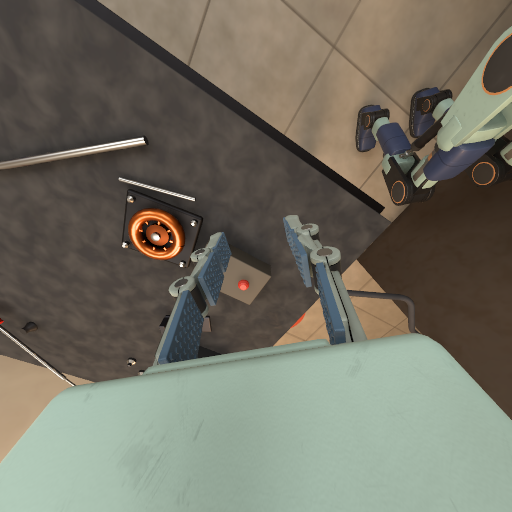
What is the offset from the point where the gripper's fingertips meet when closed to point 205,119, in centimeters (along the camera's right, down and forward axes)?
(-9.0, -23.3, 18.4)

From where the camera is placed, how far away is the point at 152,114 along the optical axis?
0.352 m

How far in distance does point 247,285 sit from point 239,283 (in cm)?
1.9

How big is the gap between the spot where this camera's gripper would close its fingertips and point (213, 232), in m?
0.305

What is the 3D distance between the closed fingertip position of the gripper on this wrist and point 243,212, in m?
0.278

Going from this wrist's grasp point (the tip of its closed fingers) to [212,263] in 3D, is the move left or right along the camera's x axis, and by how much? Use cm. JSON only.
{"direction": "left", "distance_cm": 3.1}

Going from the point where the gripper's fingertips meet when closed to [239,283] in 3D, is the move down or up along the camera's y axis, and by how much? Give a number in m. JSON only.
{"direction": "down", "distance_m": 0.070}

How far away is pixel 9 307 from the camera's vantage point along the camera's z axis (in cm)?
57.3

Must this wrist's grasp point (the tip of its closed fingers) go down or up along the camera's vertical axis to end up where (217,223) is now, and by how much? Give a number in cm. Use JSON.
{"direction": "up", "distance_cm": 6.4}

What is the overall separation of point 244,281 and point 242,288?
0.017 m

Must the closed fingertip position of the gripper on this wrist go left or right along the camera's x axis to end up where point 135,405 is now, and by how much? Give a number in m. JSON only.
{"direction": "left", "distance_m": 0.026}

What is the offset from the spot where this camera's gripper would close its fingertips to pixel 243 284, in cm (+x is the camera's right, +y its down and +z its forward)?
(-2.8, 7.2, 27.6)

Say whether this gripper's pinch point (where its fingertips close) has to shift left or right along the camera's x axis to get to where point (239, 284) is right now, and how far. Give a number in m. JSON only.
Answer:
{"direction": "left", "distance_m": 0.037}

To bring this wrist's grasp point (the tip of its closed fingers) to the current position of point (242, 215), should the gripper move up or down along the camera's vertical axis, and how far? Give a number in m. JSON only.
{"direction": "up", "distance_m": 0.080}

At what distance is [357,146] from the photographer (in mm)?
985

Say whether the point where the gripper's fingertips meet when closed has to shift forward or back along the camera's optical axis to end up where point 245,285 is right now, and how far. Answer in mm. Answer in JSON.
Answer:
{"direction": "forward", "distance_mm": 277}

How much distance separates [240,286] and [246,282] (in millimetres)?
16

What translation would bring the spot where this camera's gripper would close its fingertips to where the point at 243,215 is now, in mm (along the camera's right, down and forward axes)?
(-27, -80, 266)

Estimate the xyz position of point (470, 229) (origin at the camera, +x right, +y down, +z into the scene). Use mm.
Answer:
(859, -106, 800)

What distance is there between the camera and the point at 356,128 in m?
0.957
